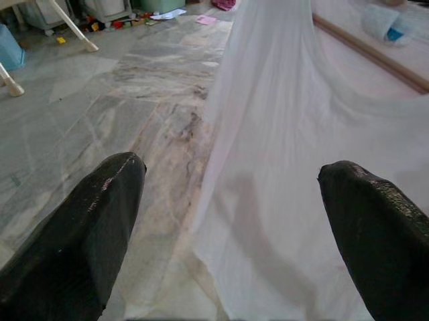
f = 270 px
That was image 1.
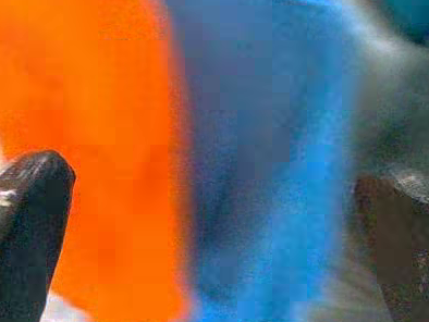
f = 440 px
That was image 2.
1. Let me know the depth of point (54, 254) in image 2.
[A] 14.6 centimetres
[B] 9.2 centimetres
[B]
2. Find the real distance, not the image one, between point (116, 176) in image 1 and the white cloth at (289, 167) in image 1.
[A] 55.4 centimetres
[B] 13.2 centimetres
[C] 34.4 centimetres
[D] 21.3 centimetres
[C]
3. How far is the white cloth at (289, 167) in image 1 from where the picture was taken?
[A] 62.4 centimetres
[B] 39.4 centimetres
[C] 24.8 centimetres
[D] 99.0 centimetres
[B]
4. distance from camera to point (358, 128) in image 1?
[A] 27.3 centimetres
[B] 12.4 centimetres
[A]
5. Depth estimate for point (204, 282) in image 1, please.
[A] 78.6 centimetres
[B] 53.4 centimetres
[A]
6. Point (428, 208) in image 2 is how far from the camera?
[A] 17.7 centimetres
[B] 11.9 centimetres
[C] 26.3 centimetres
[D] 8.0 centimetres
[D]
